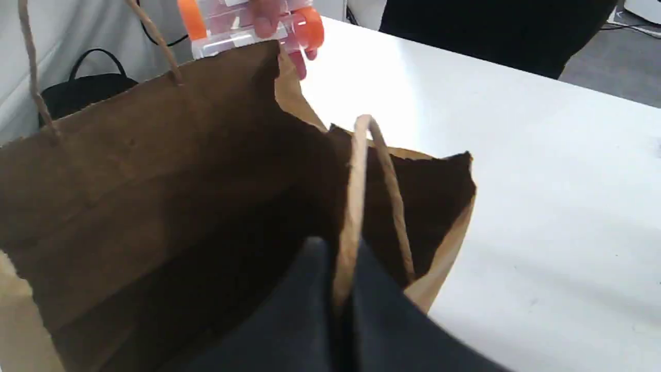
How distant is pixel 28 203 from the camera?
290mm

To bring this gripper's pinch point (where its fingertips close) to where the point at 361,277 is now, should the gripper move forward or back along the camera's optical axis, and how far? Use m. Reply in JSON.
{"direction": "back", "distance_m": 0.028}

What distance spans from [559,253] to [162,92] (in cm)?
42.3

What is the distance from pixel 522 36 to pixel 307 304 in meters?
0.77

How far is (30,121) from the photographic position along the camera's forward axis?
1.16 m

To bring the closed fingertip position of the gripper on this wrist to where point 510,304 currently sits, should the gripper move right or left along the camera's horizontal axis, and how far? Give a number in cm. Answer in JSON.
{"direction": "right", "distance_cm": 17.8}

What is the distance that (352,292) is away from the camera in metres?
0.09

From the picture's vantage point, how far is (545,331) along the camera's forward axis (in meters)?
0.43

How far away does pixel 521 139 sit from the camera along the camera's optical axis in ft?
2.00

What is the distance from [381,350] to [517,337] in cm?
42.4

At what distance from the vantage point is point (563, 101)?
0.66m

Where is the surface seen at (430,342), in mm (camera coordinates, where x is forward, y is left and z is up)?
(70, -16, -27)

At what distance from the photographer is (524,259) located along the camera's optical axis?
0.49 m

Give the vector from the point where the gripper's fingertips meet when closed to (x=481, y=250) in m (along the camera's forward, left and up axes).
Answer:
(0.373, -0.163, -0.068)

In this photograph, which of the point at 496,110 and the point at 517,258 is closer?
the point at 517,258

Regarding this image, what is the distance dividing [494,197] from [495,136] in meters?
0.10

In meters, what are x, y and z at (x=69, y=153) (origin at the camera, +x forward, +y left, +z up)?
(0.295, 0.161, 0.003)

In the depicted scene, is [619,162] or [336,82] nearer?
[619,162]

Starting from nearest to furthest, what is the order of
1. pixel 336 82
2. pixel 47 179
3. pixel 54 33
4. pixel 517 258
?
pixel 47 179
pixel 517 258
pixel 336 82
pixel 54 33

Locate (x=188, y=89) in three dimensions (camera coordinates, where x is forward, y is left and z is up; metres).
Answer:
(0.316, 0.092, 0.047)

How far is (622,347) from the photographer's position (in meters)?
0.42

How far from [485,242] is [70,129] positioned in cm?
40.6

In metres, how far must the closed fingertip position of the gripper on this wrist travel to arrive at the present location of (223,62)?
0.23

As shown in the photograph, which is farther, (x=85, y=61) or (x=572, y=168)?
(x=85, y=61)

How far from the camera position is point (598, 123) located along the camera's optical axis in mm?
629

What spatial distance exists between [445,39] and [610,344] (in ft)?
1.76

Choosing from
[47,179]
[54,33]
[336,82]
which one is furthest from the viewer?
[54,33]
